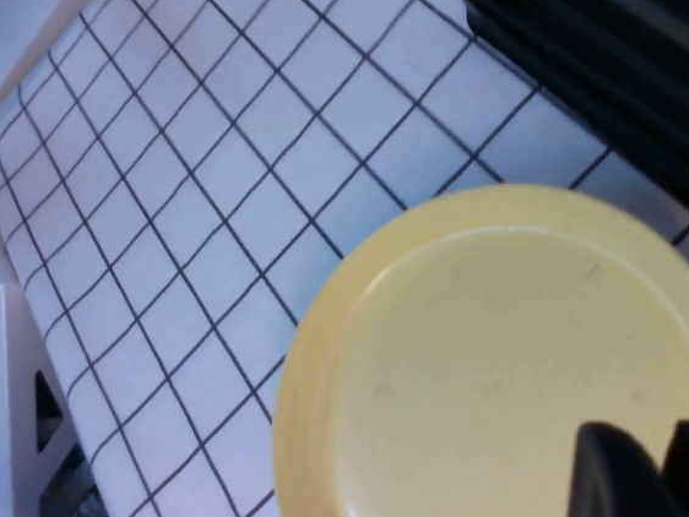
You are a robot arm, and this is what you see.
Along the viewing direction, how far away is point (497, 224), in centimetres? 33.7 cm
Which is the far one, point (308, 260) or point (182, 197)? Point (182, 197)
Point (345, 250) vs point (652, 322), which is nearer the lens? Point (652, 322)
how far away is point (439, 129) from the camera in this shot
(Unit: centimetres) 40.5 cm
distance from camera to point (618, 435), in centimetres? 10.6 cm
